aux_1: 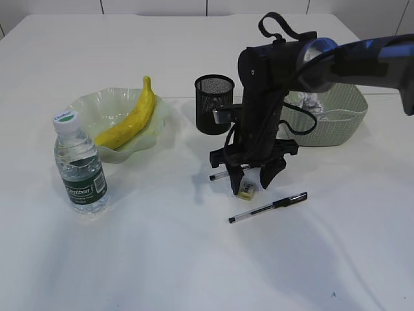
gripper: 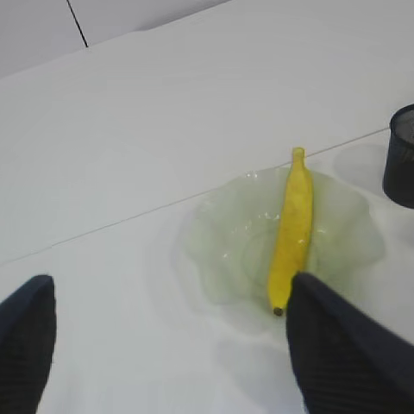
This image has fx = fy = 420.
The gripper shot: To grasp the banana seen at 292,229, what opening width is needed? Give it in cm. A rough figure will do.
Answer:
Approx. 4 centimeters
